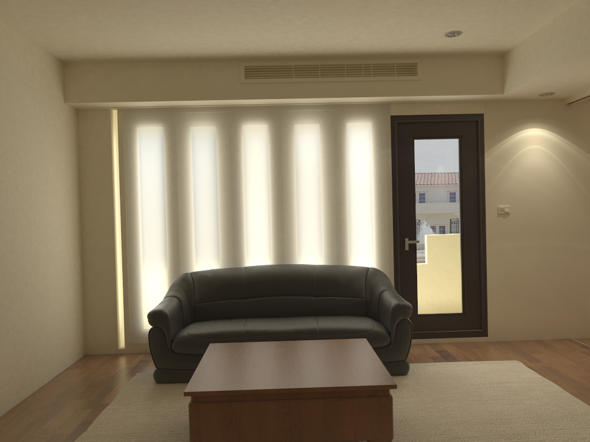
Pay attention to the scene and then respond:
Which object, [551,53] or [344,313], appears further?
[344,313]

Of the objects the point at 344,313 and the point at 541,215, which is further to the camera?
the point at 541,215

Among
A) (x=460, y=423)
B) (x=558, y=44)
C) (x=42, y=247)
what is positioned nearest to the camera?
(x=460, y=423)

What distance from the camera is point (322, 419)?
9.43 ft

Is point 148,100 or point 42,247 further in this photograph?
point 148,100

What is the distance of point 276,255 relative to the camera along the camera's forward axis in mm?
5441

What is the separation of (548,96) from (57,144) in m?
4.99

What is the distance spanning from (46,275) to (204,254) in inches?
60.1

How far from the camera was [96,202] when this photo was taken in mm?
5397

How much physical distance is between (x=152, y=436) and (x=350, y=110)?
12.0ft

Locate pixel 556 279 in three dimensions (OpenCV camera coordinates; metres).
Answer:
(2.84, 0.64, 5.55)

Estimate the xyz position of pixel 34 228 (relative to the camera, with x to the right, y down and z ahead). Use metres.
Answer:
(-2.24, 0.07, 4.38)

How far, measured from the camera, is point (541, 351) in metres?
5.12

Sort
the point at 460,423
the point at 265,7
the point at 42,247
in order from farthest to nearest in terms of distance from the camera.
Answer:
1. the point at 42,247
2. the point at 265,7
3. the point at 460,423

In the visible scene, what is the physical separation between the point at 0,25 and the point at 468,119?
14.5 ft

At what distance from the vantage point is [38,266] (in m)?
4.44

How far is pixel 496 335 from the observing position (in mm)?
5544

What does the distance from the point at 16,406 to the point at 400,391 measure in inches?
119

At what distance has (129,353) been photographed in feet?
17.8

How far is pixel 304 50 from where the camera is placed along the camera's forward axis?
16.0 ft

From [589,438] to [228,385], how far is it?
7.45 ft

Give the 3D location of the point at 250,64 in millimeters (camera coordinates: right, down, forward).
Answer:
(-441, -1570, 5109)

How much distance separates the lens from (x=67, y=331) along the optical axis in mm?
5003
